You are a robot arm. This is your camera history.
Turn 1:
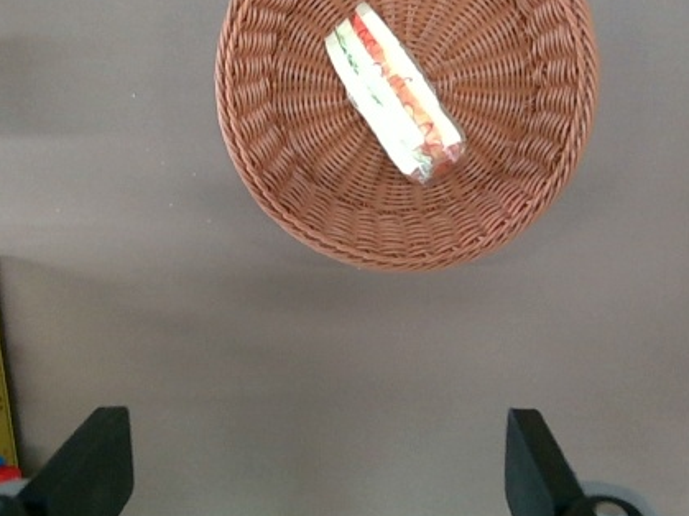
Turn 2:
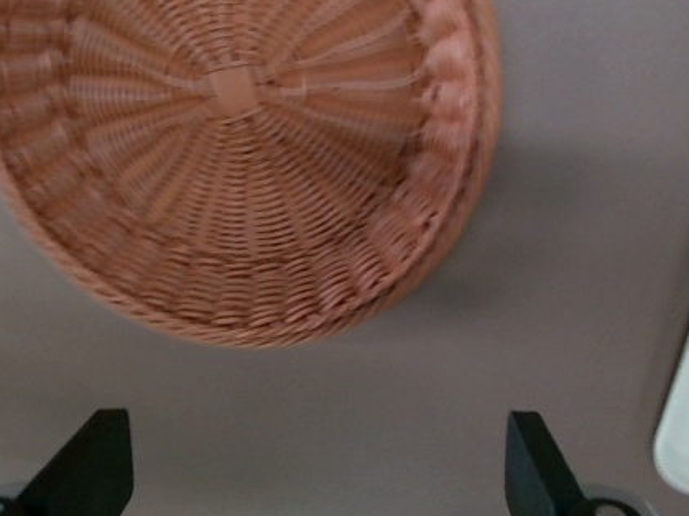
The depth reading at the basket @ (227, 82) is 37.4 centimeters.
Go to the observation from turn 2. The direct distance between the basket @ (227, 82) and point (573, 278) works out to 24.5 centimeters.
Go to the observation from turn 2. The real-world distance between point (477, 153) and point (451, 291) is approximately 11.8 centimeters.
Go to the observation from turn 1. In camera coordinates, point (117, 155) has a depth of 57.2 centimeters.
